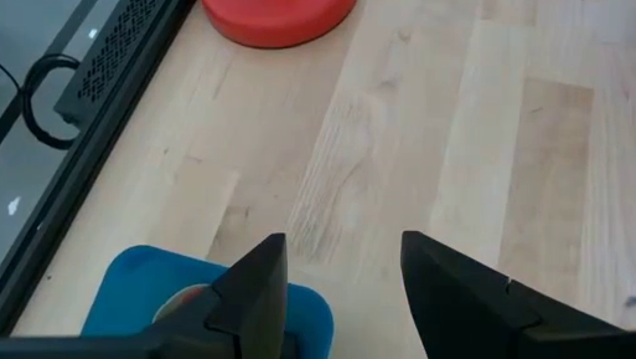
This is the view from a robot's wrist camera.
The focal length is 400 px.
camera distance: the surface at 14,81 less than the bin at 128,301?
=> no
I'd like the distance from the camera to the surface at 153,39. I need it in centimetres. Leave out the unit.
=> 34.0
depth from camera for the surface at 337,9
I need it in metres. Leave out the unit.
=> 0.336
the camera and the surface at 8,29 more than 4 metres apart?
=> no
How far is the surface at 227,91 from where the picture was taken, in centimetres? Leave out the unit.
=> 33.1
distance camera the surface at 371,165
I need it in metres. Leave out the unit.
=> 0.295
